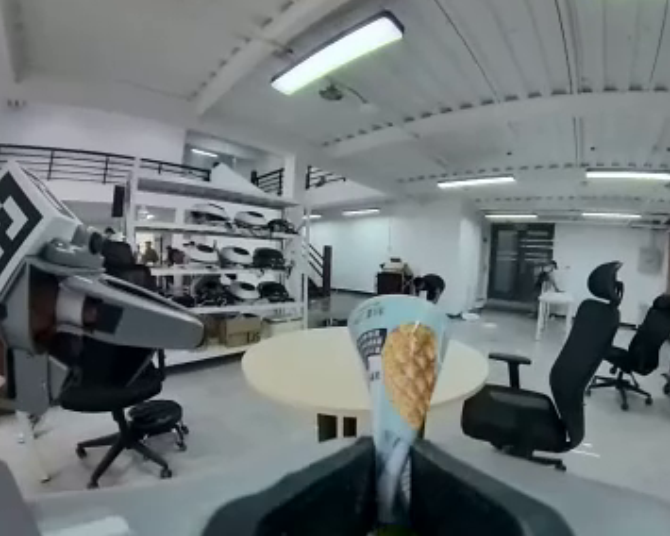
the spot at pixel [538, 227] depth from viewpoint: 4.44 m.
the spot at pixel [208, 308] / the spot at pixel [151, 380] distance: 1.49 m.
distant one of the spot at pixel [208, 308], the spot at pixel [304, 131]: The spot at pixel [304, 131].
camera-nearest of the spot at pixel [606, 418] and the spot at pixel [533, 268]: The spot at pixel [606, 418].
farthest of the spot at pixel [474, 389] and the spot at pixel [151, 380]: The spot at pixel [151, 380].
